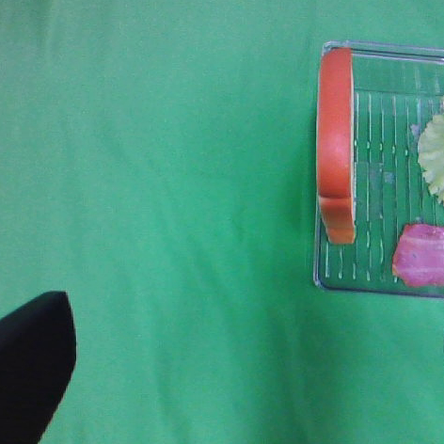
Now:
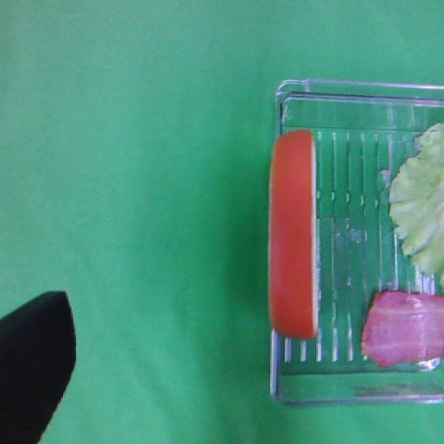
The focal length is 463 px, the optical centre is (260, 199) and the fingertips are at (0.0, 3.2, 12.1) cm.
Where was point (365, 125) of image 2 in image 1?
[396, 88]
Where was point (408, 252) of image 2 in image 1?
[434, 192]
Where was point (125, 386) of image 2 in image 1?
[191, 282]
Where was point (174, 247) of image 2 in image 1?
[233, 176]
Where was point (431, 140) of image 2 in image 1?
out of view
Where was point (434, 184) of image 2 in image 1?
out of view
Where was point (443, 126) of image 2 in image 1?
out of view
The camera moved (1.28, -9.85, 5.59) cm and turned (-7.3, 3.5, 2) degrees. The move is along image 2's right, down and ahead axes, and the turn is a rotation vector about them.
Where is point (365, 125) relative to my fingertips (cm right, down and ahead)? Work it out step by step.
Same point in image 1: (396, 88)
Lens distortion: small
Corrected for the turn = (396, 88) rotated by (7.3, -3.5, -2) degrees = (365, 21)
Parallax in y = 21 - 125 = -104 px
Pixels from centre = 21 - 199 = -178 px
Depth = (focal length * move down - pixels from centre * move ahead) / parallax = (463 * (-9.85) - (-178) * 5.59) / (-104) = (-4560.55 - (-995.02)) / (-104) = -3565.53 / (-104) = 34.3 cm
Right of the camera = (x - centre x) * depth / focal length = (365 - 260) * 34.3 / 463 = 7.8 cm
Down from the camera = (y - centre y) * depth / focal length = (125 - 199) * 34.3 / 463 = -5.5 cm
From the fingertips = (right, down, depth) - fingertips = (7.8, -5.5, 34.3) - (0.0, 3.2, 12.1) = (7.8, -8.7, 22.2) cm
Would the fingertips close on that exact spot? no
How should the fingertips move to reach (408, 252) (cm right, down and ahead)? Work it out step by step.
Same point in image 1: (434, 192)
Lens distortion: small
Corrected for the turn = (434, 192) rotated by (7.3, -3.5, -2) degrees = (403, 128)
Parallax in y = 128 - 252 = -124 px
Pixels from centre = 128 - 199 = -71 px
Depth = (focal length * move down - pixels from centre * move ahead) / parallax = (463 * (-9.85) - (-71) * 5.59) / (-124) = (-4560.55 - (-396.89)) / (-124) = -4163.66 / (-124) = 33.6 cm
Right of the camera = (x - centre x) * depth / focal length = (408 - 260) * 33.6 / 463 = 10.7 cm
Down from the camera = (y - centre y) * depth / focal length = (252 - 199) * 33.6 / 463 = 3.8 cm
From the fingertips = (right, down, depth) - fingertips = (10.7, 3.8, 33.6) - (0.0, 3.2, 12.1) = (10.7, 0.6, 21.5) cm
Would the fingertips close on that exact spot? no
